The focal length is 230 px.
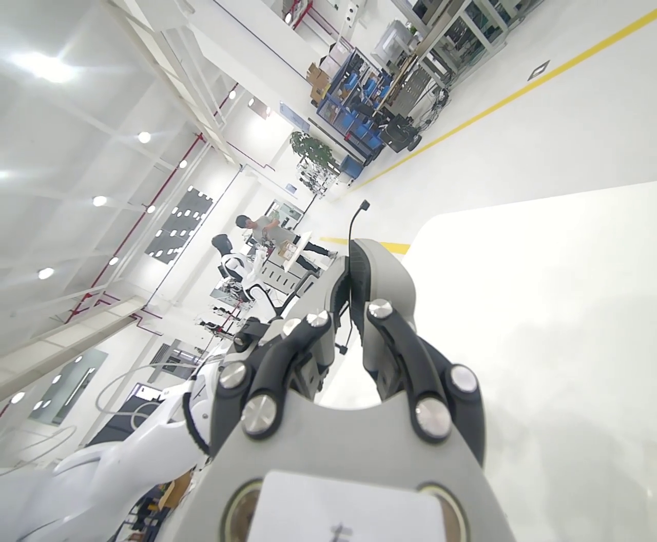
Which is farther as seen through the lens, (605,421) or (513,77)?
(513,77)

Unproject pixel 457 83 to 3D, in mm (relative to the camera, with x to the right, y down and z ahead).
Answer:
(1569, -2451, 3301)

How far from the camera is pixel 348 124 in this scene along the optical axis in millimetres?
5005

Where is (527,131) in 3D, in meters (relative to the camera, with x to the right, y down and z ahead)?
(1.203, -0.821, 1.538)

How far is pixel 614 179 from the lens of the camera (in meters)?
0.936

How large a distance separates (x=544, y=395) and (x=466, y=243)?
10.37 inches

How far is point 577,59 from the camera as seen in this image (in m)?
1.501

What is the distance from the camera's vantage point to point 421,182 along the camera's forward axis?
2.517 meters

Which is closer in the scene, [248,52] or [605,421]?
[605,421]

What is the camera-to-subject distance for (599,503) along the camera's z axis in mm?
164

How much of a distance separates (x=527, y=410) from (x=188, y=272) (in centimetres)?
813.1

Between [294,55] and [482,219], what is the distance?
608.7cm

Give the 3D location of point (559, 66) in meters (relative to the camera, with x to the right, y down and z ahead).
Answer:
(1.493, -1.319, 1.612)

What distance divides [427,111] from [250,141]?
19.211 ft

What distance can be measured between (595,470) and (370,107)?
15.934 feet

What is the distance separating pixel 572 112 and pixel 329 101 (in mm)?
4423

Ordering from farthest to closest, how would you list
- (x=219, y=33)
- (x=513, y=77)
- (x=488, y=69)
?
(x=219, y=33), (x=488, y=69), (x=513, y=77)

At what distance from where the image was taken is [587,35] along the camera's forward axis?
153.9 cm

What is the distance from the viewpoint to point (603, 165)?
100.2cm

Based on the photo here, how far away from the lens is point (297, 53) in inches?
187.26

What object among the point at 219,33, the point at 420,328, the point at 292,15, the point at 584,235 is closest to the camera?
the point at 584,235

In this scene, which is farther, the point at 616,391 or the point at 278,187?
the point at 278,187

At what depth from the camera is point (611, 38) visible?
1.350 metres
